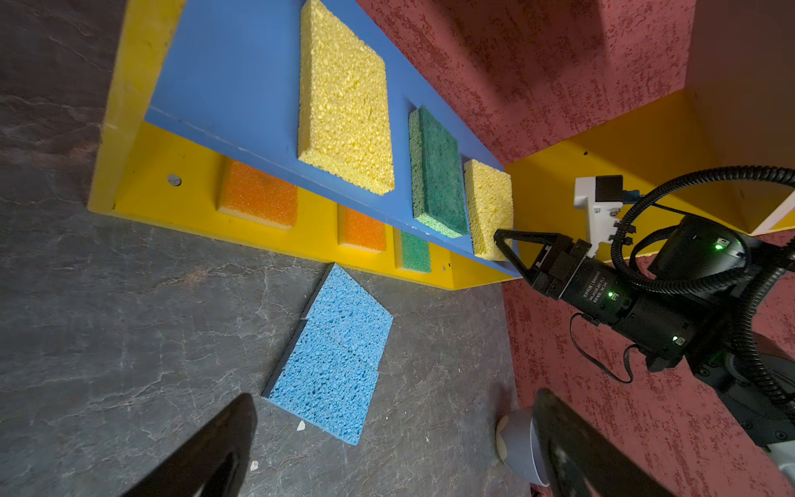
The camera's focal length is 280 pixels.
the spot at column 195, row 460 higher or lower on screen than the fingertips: lower
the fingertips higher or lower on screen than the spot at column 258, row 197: lower
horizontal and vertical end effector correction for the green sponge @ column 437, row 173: right 2 inches, up 1 inch
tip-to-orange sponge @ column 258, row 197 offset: left 5 inches, up 0 inches, forward 8 inches
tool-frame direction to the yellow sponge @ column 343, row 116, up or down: up
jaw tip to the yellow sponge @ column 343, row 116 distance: 7 inches
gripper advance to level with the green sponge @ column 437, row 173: 9 inches
